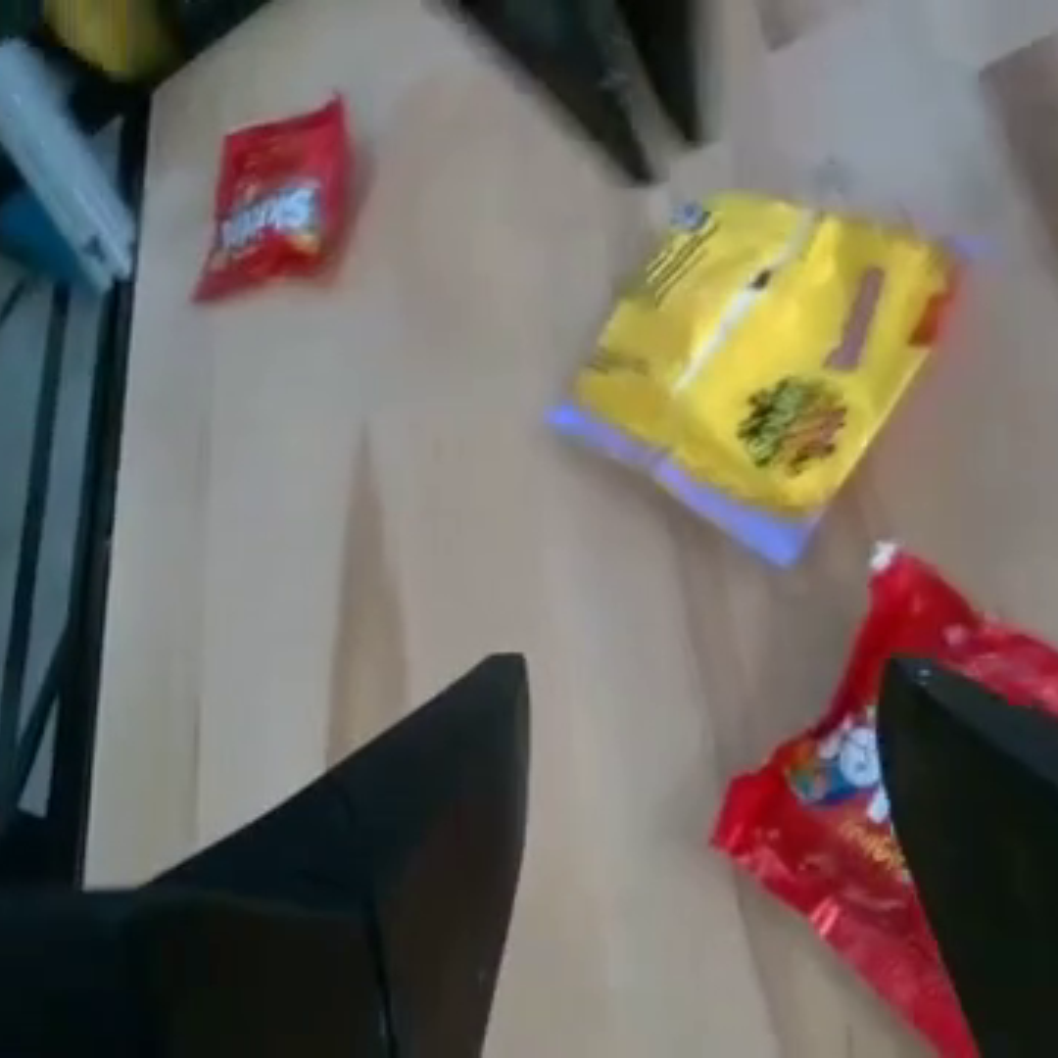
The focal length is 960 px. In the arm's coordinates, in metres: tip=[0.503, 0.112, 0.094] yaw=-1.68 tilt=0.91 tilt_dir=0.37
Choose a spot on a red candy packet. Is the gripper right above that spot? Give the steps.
Red candy packet: at (800, 833)
Spot straight below the gripper: (933, 796)
Gap right in the image: about -0.023 m
Gap up in the image: about -0.007 m
Image right, in the arm's axes = (cos(yaw), sin(yaw)) = (cos(-1.68), sin(-1.68)) = (-0.109, -0.994)
Image up, in the arm's axes = (-sin(yaw), cos(yaw)) = (0.994, -0.109)
Move = gap right * image right + gap up * image up = -0.023 * (-0.109, -0.994) + (-0.007) * (0.994, -0.109) = (-0.004, 0.024) m
New position = tip + move = (0.503, 0.112) + (-0.004, 0.024) = (0.499, 0.136) m
Length of the move = sqrt((-0.004)^2 + 0.024^2) = 0.024 m
Lined up (within 0.02 m)? 0.024 >= 0.02, so no
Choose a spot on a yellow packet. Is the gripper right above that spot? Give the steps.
Yellow packet: at (762, 351)
Spot straight below the gripper: (933, 796)
Gap right in the image: about -0.022 m
Gap up in the image: about 0.100 m
Image right, in the arm's axes = (cos(yaw), sin(yaw)) = (cos(-1.68), sin(-1.68)) = (-0.109, -0.994)
Image up, in the arm's axes = (-sin(yaw), cos(yaw)) = (0.994, -0.109)
Move = gap right * image right + gap up * image up = -0.022 * (-0.109, -0.994) + 0.100 * (0.994, -0.109) = (0.102, 0.011) m
New position = tip + move = (0.503, 0.112) + (0.102, 0.011) = (0.605, 0.123) m
Length of the move = sqrt(0.102^2 + 0.011^2) = 0.103 m
Lined up (within 0.02 m)? 0.103 >= 0.02, so no
